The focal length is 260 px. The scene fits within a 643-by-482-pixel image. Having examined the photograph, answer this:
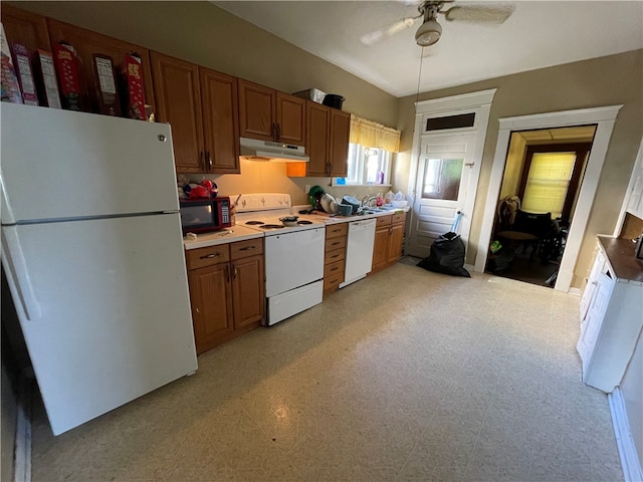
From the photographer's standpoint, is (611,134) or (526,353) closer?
(526,353)

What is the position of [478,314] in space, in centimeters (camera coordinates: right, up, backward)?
(164, -77, -267)

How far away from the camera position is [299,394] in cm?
166

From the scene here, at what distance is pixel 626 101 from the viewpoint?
8.89 ft

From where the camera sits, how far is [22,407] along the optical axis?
56.3 inches

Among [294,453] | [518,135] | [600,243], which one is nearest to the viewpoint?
[294,453]

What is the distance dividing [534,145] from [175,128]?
22.0 ft

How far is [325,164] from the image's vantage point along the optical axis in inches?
117

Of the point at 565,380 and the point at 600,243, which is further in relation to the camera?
the point at 600,243

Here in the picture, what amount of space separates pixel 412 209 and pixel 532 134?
2.97 metres

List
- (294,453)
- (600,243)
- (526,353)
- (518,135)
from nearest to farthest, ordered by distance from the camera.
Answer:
(294,453), (526,353), (600,243), (518,135)

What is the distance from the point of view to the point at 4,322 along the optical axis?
1.58m

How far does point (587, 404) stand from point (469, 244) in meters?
2.56

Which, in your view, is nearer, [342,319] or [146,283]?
[146,283]

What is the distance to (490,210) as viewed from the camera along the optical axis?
11.9 ft

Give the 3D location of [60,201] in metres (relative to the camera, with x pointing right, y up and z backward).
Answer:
(-1.16, 0.18, -1.13)

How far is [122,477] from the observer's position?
1.19 m

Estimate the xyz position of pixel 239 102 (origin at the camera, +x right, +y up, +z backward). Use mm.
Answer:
(-679, 1146, -2123)

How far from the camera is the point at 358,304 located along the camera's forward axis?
284 centimetres

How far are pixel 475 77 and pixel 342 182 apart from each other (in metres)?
2.27

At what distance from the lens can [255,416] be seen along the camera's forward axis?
150 cm

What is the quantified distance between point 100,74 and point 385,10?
85.4 inches

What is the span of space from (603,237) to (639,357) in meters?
1.94
